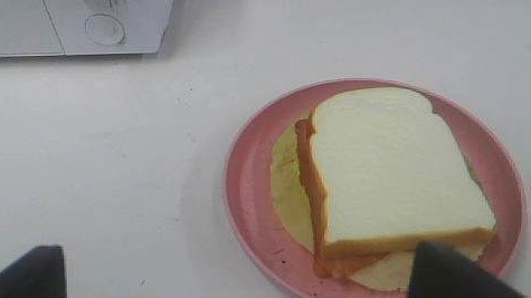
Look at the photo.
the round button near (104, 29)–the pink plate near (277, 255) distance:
26.3 cm
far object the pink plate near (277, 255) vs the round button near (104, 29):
the round button
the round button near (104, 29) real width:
3.5 cm
